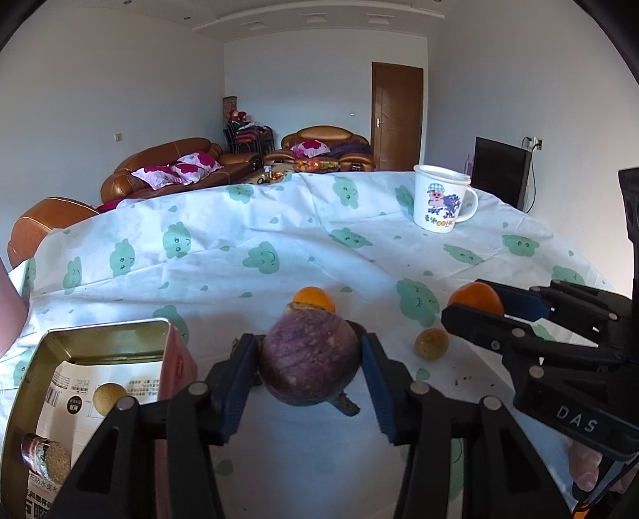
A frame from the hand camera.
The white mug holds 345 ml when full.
- distance from camera to the spot at pixel (x=193, y=114), in cm?
- 303.7 cm
- I wonder if the spot at pixel (x=209, y=87) is further away from the camera than the spot at pixel (x=456, y=304).
- Yes
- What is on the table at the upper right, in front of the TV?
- It is a white mug with a cartoon print.
- Checking: how far is the small yellowish-brown round fruit at pixel (x=431, y=343) from my camera right now, in cm?
- 17.0 cm
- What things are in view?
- A purple root vegetable, several round fruits, a tray, a mug, black grippers, sofas, a TV and a door.
- Please tell me the depth of the stubby dark stem at pixel (x=345, y=405) as seen from the camera. (in cm)
- 11.4 cm
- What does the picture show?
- Black gripper jaws reach toward a purple, turnip-like vegetable on a cloth-covered table, with a living room behind.
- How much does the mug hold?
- 345 ml
